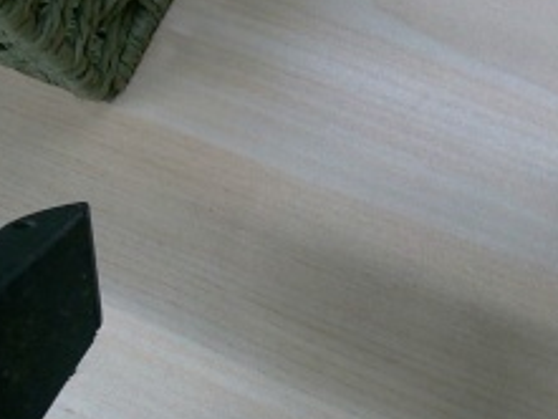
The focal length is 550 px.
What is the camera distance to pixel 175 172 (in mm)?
147

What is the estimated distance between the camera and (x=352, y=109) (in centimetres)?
14.2

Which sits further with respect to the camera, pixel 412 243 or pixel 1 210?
pixel 1 210

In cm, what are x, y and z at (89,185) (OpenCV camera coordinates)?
(-5.1, -0.7, 15.1)

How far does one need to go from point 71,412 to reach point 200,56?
0.319 ft

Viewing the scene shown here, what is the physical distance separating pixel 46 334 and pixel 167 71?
0.315 ft

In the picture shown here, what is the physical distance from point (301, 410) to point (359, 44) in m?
0.094

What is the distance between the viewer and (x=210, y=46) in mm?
154

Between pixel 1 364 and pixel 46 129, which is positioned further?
pixel 46 129

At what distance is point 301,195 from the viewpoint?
0.139 meters

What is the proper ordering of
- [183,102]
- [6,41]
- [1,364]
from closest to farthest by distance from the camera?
[1,364] < [6,41] < [183,102]

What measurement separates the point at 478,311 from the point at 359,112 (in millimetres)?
57

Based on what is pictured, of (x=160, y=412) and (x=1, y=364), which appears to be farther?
(x=160, y=412)

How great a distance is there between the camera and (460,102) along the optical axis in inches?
5.40

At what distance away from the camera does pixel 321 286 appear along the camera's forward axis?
134 millimetres

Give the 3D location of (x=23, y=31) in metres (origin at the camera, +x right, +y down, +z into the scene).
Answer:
(-0.053, -0.037, 0.116)

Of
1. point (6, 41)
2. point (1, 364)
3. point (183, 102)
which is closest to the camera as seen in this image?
point (1, 364)

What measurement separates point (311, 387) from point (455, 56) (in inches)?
3.57

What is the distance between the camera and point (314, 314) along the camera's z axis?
0.133 m

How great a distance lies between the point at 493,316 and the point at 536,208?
0.092 feet

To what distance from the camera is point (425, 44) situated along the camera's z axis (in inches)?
5.60

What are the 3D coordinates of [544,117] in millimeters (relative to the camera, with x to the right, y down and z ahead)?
(67, -23, 132)

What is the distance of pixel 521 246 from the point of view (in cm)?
12.7
